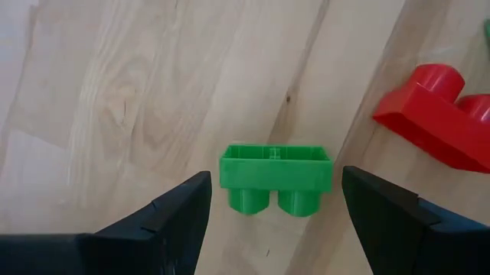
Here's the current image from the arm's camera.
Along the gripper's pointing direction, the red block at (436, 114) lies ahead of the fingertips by two centimetres.
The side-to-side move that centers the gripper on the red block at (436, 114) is eight centimetres right.
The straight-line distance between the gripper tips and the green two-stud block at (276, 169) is two centimetres.
